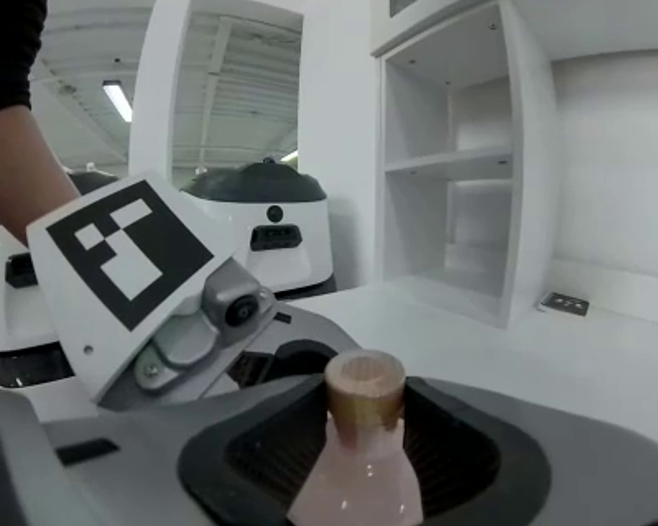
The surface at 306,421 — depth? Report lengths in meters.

Around 0.091m.

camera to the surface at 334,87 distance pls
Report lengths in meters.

Around 1.076m.

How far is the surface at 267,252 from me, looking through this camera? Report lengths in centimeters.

Around 78.7cm.

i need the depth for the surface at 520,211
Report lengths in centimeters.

Around 26.0cm.

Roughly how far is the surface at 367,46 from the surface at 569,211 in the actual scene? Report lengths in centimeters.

Around 98.4cm.

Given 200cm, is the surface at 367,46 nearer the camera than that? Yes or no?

Yes.

